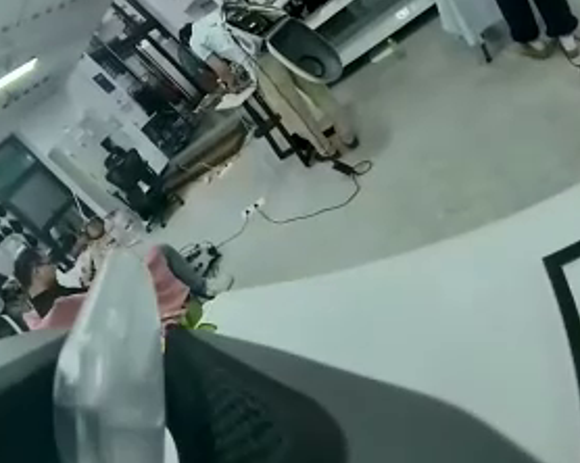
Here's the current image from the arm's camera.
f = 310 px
**Question:** Does the point at (382, 40) sit beyond the 500 cm mark from the camera? Return JSON.
**Answer:** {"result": false}

**Question:** In the actual world, the point at (266, 313) is how far from the point at (382, 40) in centimeters? Return JSON.
**Answer:** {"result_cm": 320}

**Question:** How far away does the point at (330, 253) sit from the point where this was shot in centimeters? Return JSON.
**Answer:** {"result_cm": 184}

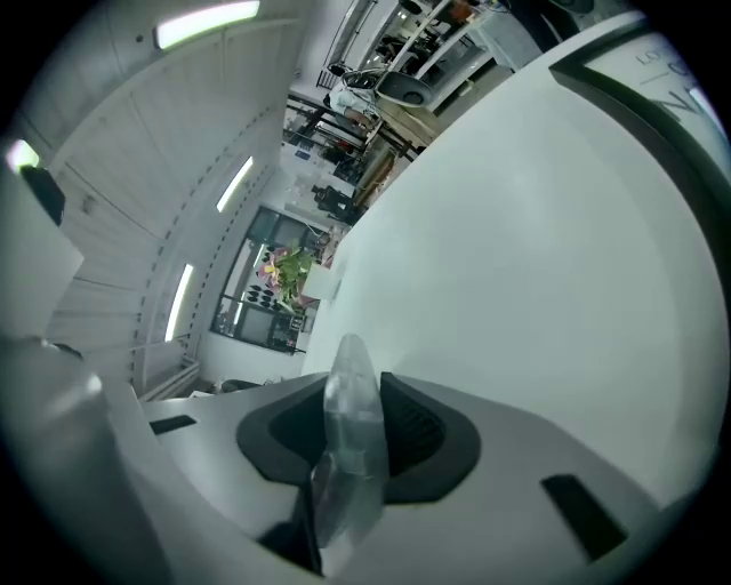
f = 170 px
**Question:** Does the point at (480, 159) sit beyond the 8 cm mark from the camera? Return JSON.
**Answer:** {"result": true}

**Question:** In the actual world, the point at (391, 245) is how far from the point at (434, 350) in centimeters? Return JSON.
**Answer:** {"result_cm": 14}

**Question:** How far away does the point at (223, 367) sit from the point where this was shot in centimeters? Return JSON.
**Answer:** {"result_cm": 328}

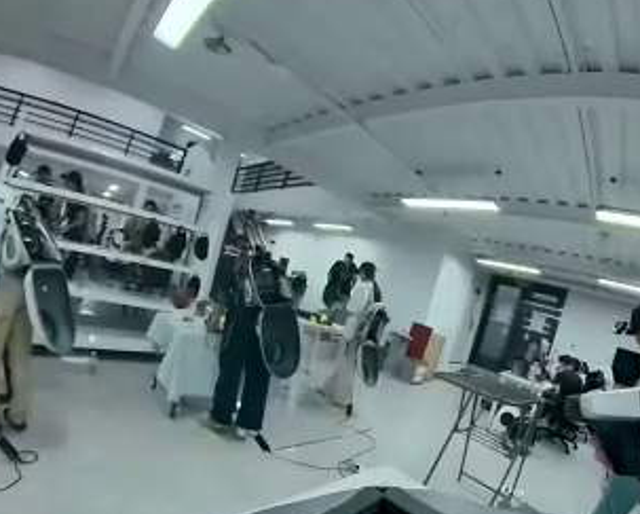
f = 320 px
**Question:** Does the point at (273, 39) sit beyond the 100 cm mark from the camera? Return JSON.
**Answer:** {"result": true}

**Question:** In the actual world, the point at (273, 39) is how far from the point at (286, 77) in centimeters? Return JSON.
**Answer:** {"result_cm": 33}

**Question:** How far away does the point at (286, 77) sit from the point where this was shot in centimeters? Return JSON.
**Answer:** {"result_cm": 247}

